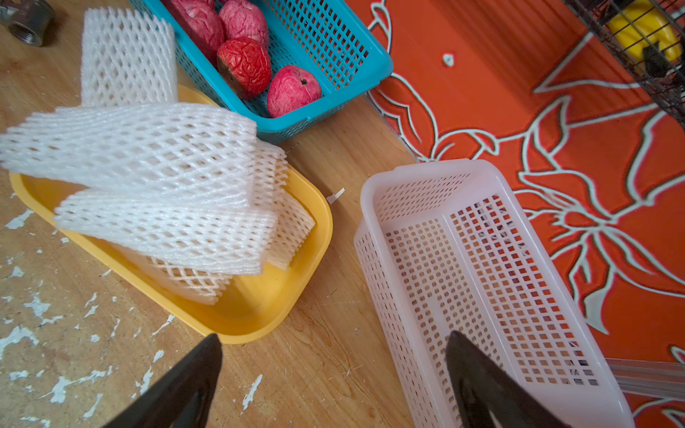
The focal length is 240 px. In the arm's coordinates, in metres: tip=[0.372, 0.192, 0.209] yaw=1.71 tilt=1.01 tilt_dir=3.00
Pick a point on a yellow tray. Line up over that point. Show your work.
Yellow tray: pixel (259, 323)
Going straight down, the gripper lands at: (261, 343)
Gap right in the picture ≈ -0.011 m
Gap up in the picture ≈ 0.016 m
Picture right, in the arm's axes = (cos(yaw), sin(yaw)) = (cos(1.71), sin(1.71)) = (-0.139, 0.990)
Picture up, in the arm's axes = (-sin(yaw), cos(yaw)) = (-0.990, -0.139)
Move = gap right × picture right + gap up × picture up = -0.011 × (-0.139, 0.990) + 0.016 × (-0.990, -0.139) = (-0.014, -0.013) m
Goal = tip + move = (0.372, 0.192) + (-0.014, -0.013) = (0.358, 0.179) m
Distance to move = √((-0.014)² + (-0.013)²) = 0.019 m
Already lined up (within 0.02 m)? 0.019 < 0.02, so yes
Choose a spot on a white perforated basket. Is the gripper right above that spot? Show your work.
White perforated basket: pixel (481, 259)
Going straight down, the gripper lands at: (261, 343)
Gap right in the picture ≈ 0.331 m
Gap up in the picture ≈ 0.119 m
Picture right, in the arm's axes = (cos(yaw), sin(yaw)) = (cos(1.71), sin(1.71)) = (-0.139, 0.990)
Picture up, in the arm's axes = (-sin(yaw), cos(yaw)) = (-0.990, -0.139)
Move = gap right × picture right + gap up × picture up = 0.331 × (-0.139, 0.990) + 0.119 × (-0.990, -0.139) = (-0.164, 0.311) m
Goal = tip + move = (0.372, 0.192) + (-0.164, 0.311) = (0.208, 0.503) m
Distance to move = √((-0.164)² + 0.311²) = 0.352 m
Lined up (within 0.02 m)? 0.352 ≥ 0.02, so no
